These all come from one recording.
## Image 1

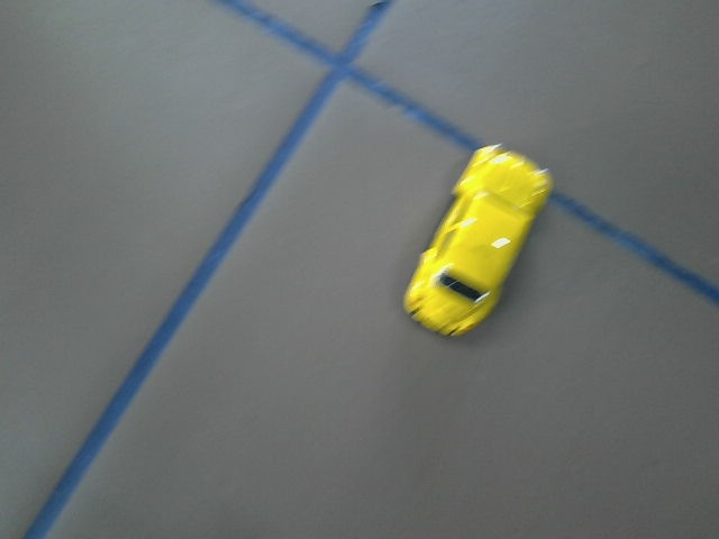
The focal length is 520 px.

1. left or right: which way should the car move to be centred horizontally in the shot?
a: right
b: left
b
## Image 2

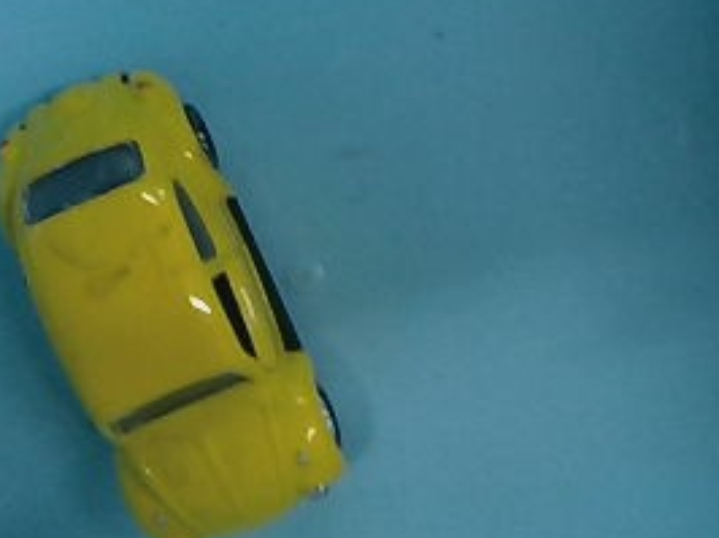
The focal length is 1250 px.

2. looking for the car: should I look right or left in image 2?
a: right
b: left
b
